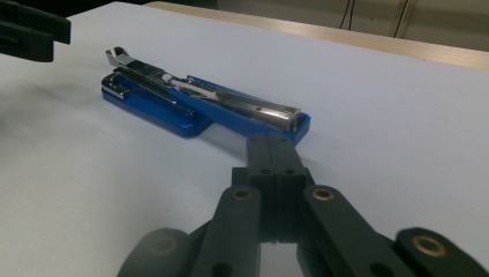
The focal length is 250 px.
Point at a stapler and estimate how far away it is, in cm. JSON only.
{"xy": [187, 103], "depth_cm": 19.4}
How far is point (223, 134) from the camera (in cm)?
20.2
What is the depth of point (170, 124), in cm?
20.4
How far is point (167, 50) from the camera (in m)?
0.333
